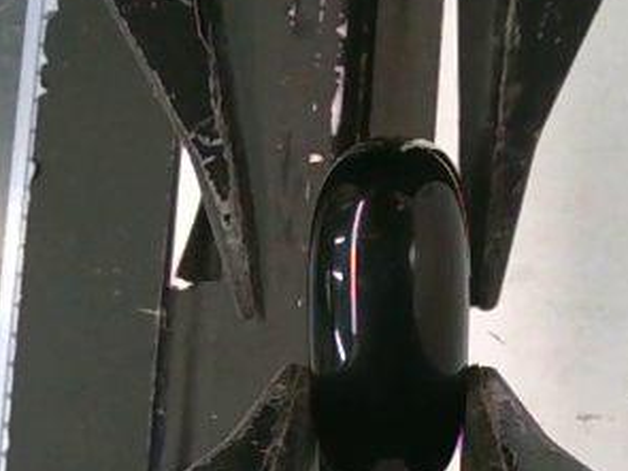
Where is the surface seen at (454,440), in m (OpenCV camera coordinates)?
(0.020, 0.030, 0.131)

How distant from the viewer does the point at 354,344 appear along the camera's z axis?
0.13m

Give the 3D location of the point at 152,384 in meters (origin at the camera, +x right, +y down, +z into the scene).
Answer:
(-0.057, 0.054, 0.333)

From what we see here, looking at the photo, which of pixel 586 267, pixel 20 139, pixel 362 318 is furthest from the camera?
pixel 20 139

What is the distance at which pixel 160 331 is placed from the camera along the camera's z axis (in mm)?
336

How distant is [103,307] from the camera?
1.124 feet

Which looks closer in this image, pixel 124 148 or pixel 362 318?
pixel 362 318

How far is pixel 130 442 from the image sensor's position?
33.2cm

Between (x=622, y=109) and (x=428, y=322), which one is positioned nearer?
(x=428, y=322)

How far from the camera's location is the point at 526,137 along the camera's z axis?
0.459 feet

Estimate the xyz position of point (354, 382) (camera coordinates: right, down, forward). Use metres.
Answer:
(0.006, 0.020, 0.126)

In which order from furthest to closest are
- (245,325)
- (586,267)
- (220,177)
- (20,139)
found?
(20,139), (245,325), (586,267), (220,177)

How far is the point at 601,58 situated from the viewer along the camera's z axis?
303 millimetres

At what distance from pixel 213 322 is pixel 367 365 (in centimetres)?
21.1

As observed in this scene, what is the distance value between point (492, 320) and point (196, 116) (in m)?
0.19

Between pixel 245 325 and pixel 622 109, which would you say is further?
pixel 245 325

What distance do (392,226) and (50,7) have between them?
0.915 feet

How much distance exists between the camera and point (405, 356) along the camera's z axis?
0.411 ft

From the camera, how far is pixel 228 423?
0.33 m

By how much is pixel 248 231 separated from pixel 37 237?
0.22 m

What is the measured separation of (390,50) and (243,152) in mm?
194

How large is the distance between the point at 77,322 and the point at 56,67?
0.10 meters

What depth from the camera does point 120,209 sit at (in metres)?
0.34
